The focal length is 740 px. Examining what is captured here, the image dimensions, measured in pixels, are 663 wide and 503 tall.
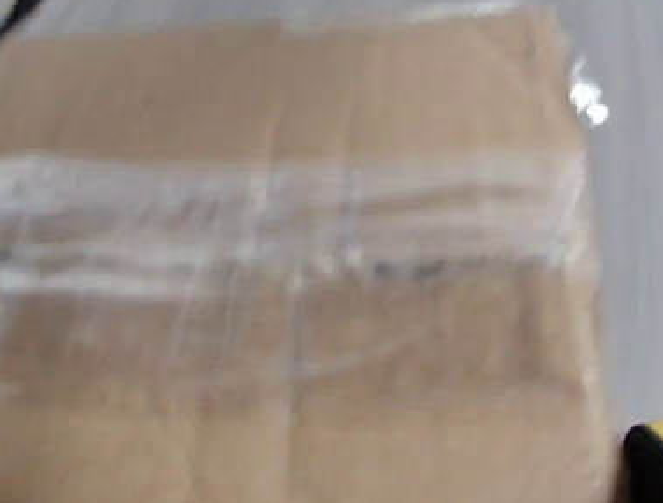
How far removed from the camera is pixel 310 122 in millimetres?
141

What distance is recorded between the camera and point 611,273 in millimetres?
295

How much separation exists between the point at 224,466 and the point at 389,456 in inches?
0.93

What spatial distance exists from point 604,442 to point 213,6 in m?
0.402

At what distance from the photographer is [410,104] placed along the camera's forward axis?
0.454 feet

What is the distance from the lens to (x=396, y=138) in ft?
0.442

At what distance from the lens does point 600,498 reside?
0.303 ft

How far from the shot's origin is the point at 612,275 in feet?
0.966

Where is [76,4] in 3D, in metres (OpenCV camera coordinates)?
(-0.173, -0.164, 0.463)

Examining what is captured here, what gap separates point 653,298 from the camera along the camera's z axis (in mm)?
285

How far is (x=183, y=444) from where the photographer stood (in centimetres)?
10.7

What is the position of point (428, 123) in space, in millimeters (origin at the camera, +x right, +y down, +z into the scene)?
(18, -23, 135)

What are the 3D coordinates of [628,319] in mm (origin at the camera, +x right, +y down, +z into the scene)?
(120, 31, 282)

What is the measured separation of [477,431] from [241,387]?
3.6 centimetres

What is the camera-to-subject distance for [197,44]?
160mm
